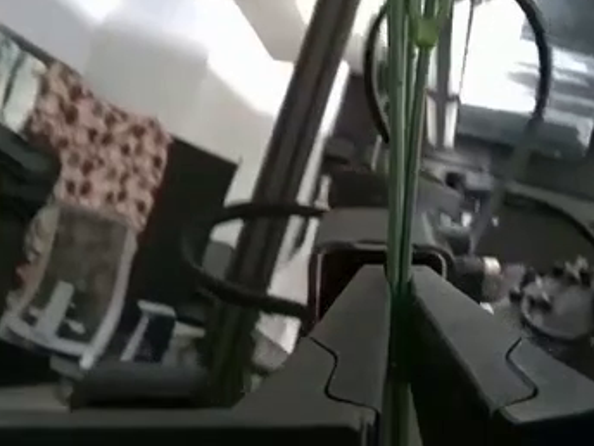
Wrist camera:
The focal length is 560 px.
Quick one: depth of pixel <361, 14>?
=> That's 57.4 cm.
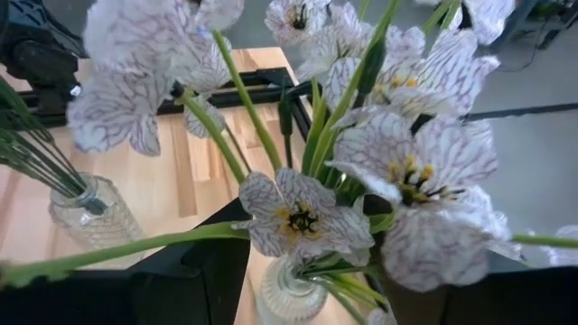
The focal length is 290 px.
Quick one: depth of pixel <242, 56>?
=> That's 63.1 cm.
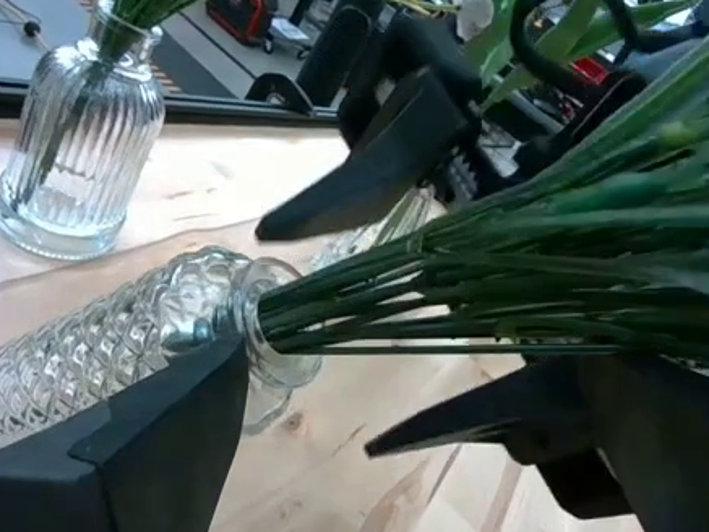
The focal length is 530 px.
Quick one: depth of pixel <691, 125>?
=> That's 7.9 cm.
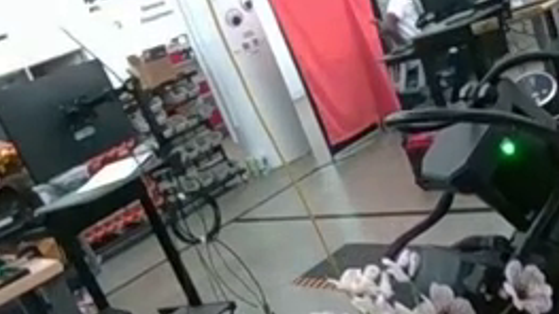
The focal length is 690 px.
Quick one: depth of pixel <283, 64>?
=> That's 603.8 cm.
